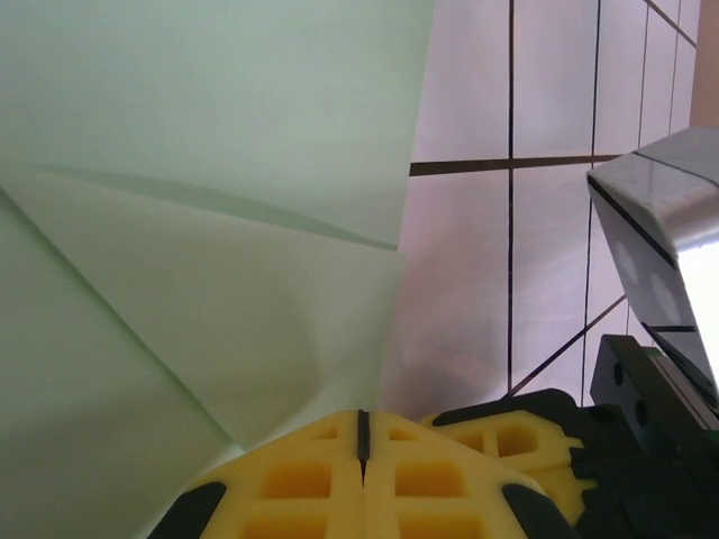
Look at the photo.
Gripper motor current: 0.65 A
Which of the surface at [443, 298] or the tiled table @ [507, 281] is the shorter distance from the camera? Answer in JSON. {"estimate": "surface at [443, 298]"}
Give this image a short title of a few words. Gripper by folded green sheet
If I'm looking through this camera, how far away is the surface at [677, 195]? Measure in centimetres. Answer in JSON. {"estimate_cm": 6.8}
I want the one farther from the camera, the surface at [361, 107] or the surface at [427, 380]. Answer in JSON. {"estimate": "surface at [427, 380]"}
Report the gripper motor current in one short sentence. The gripper motor current is 0.65 A.
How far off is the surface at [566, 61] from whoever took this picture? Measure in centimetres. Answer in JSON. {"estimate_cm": 20.7}
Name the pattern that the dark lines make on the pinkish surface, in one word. Grid
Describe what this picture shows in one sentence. Yellow and black gripper fingers are in front of a pale green, folded, paper-like material lying on a pinkish-white surface marked with dark lines, with a shiny silver object at the right.
